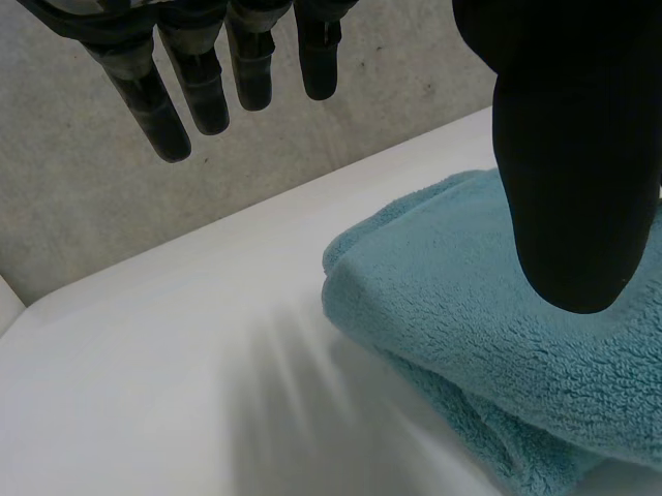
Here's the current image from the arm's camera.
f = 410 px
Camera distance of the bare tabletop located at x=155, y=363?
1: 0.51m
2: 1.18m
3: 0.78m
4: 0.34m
4
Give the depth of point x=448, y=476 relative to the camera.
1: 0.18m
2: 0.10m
1
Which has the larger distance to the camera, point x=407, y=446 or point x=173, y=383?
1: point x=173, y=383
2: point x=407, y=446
1
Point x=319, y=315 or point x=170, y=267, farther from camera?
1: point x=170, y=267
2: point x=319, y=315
1
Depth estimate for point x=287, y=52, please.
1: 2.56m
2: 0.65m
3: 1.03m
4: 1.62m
2
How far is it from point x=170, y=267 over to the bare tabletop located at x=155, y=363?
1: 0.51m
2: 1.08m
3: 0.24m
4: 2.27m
3
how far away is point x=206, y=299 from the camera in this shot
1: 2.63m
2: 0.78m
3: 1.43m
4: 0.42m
4
